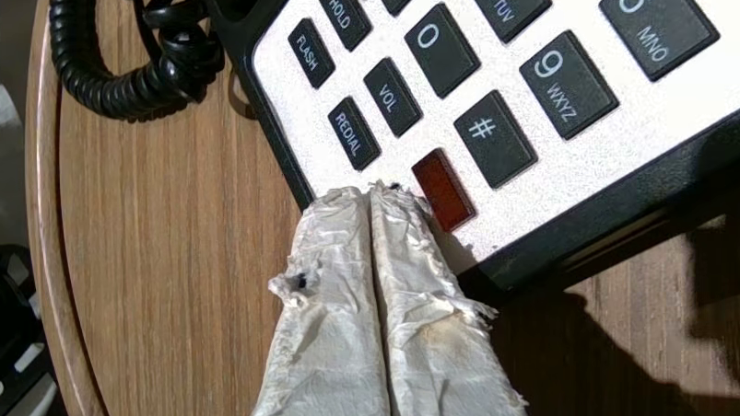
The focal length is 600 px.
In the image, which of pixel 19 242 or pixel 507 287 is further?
pixel 19 242

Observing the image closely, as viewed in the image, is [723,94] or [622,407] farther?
[622,407]

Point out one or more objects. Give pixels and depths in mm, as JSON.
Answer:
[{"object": "red key", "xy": [444, 189], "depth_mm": 120}]

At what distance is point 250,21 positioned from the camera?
0.153m

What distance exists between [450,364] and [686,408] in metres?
0.077

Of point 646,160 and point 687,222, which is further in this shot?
point 687,222

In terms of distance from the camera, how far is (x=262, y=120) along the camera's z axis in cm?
15.3

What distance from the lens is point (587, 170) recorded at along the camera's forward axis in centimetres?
10.3

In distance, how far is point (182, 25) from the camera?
169mm

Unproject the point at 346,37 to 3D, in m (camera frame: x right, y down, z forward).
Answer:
(-0.006, -0.037, 0.133)

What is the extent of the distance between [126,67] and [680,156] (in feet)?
0.682

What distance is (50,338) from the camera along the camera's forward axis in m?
0.245

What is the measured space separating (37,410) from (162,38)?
1.203ft

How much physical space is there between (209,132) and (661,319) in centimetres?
14.8

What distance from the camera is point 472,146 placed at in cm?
11.6

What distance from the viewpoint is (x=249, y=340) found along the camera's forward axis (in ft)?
0.643

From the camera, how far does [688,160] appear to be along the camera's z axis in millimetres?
95

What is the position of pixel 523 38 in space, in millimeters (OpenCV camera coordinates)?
(27, -30, 109)
